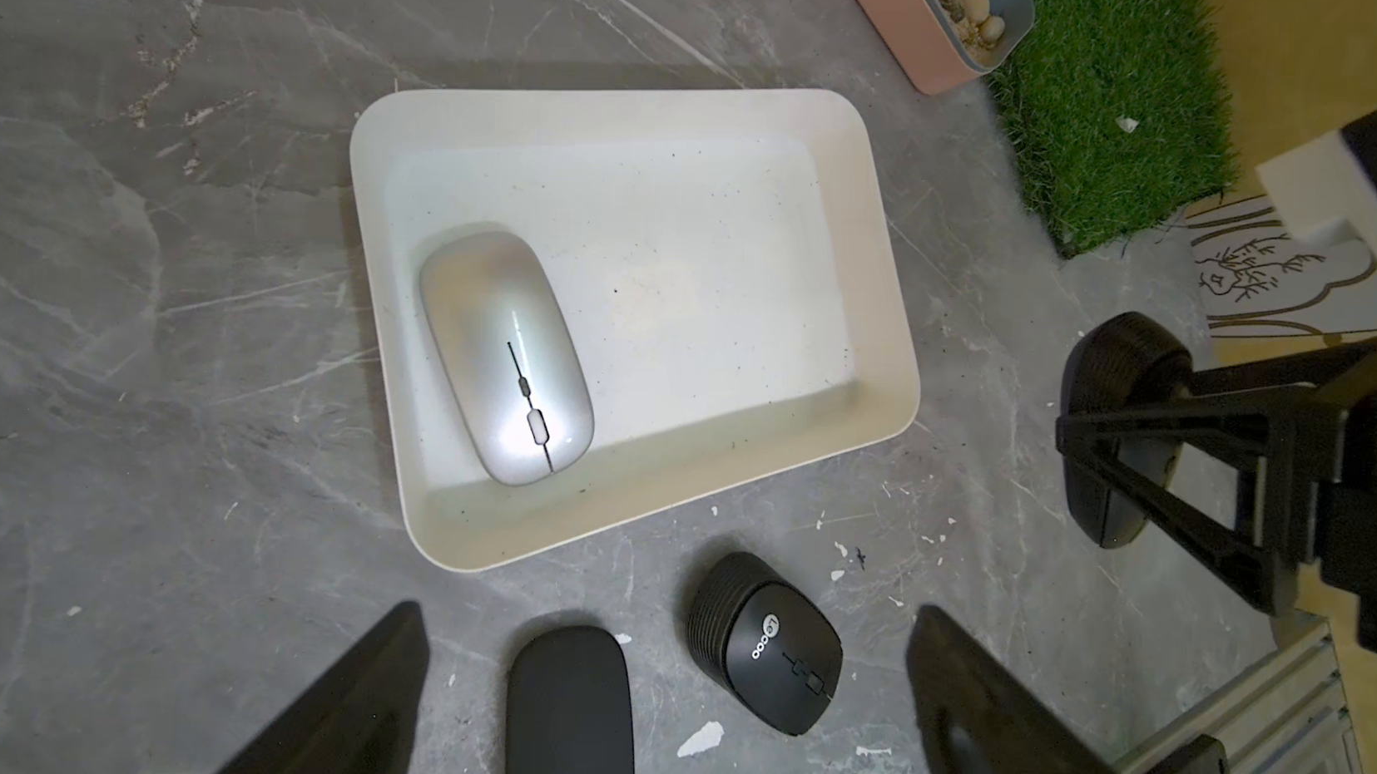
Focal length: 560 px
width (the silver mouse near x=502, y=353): 5.7 cm
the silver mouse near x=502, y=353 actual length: 11.2 cm
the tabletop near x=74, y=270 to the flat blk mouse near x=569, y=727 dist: 26.6 cm
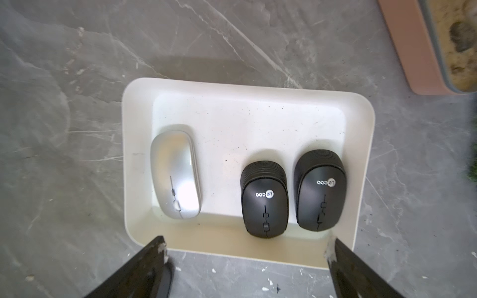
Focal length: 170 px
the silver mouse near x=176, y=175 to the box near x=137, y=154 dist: 6.1 cm
